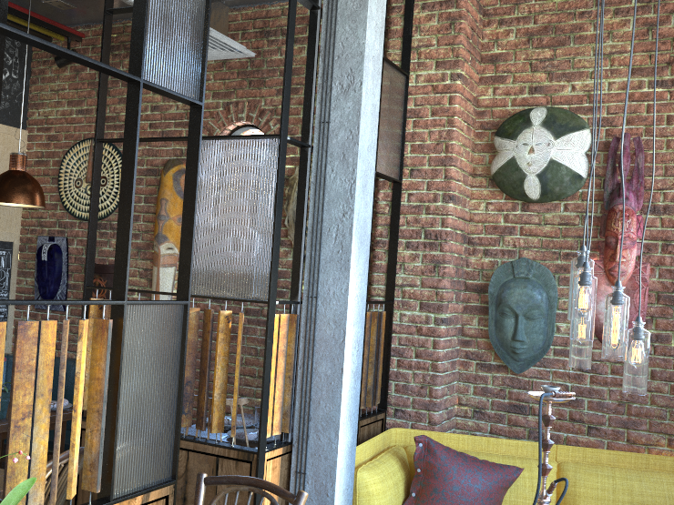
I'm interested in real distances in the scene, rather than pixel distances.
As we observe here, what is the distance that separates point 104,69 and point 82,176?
12.4ft

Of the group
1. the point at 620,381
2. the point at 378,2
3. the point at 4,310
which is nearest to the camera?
the point at 378,2

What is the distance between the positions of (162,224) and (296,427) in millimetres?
2481

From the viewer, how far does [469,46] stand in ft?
14.7

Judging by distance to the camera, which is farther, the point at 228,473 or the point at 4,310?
the point at 4,310

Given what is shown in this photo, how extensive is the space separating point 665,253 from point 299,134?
226 cm

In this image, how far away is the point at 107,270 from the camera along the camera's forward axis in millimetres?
5563

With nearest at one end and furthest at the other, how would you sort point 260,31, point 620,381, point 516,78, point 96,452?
1. point 96,452
2. point 620,381
3. point 516,78
4. point 260,31

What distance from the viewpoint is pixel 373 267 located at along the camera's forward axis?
450cm

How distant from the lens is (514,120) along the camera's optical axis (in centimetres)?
449

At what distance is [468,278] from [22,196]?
2.68 m

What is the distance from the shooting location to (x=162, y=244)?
5.41 metres

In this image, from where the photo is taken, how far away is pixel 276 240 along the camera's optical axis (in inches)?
125

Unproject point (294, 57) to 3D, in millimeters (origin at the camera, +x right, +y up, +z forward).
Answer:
(-280, 1260, 5194)

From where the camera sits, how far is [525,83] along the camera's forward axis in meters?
4.59

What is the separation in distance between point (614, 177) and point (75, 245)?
12.3 feet

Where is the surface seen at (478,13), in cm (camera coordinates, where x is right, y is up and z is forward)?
(79, 136, 464)

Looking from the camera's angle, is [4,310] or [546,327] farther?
[4,310]

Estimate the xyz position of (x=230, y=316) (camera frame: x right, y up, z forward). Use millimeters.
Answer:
(-436, -262, 3270)

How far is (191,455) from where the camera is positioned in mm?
3268

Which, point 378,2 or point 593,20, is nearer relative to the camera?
point 378,2

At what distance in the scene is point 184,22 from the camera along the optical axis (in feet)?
8.43

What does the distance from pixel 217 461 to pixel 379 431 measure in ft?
4.45
